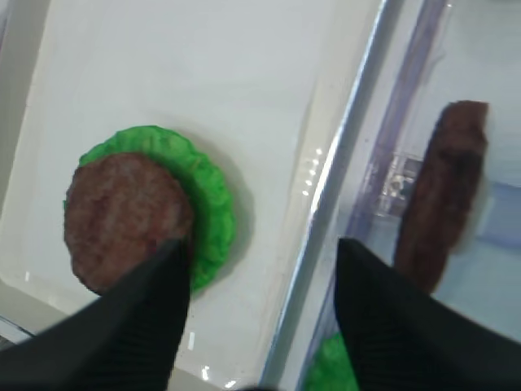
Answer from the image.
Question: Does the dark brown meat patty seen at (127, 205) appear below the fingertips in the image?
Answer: No.

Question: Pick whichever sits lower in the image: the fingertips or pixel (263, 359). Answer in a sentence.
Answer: In the image, pixel (263, 359) appears lower than the fingertips.

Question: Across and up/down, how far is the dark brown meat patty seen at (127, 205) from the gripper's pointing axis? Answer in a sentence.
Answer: In the gripper's frame, pointing the fingers straight at the dark brown meat patty seen at (127, 205) calls for a shift of 7.6 centimetres to the left and 2.8 centimetres down.

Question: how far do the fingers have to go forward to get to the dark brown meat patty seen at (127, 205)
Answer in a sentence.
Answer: For the fingertips to be even with the dark brown meat patty seen at (127, 205), the arm must advance 10.3 centimetres.

